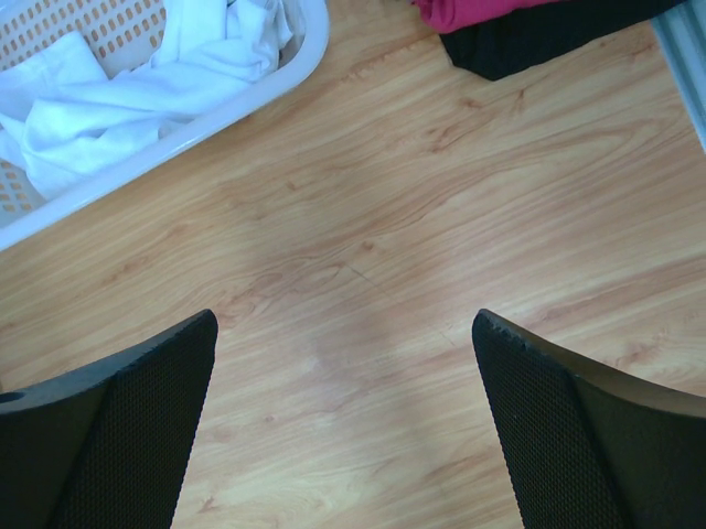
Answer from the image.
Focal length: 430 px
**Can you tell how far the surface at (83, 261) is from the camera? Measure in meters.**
about 0.403 m

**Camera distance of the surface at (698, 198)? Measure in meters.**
about 0.322 m

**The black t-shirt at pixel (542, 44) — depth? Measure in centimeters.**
about 30.5 cm

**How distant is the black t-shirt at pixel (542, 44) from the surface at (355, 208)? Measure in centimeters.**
about 18.3 cm

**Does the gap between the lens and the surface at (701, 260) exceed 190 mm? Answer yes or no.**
yes

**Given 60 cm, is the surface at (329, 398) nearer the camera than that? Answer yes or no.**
yes

